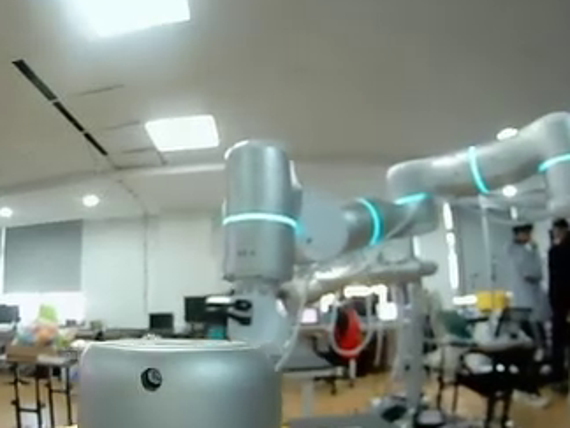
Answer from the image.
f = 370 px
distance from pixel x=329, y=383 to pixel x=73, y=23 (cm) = 443.1
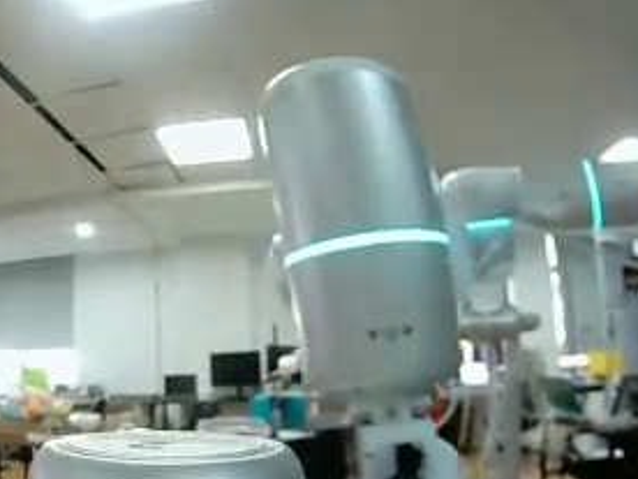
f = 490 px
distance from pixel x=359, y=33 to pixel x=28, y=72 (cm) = 173.8
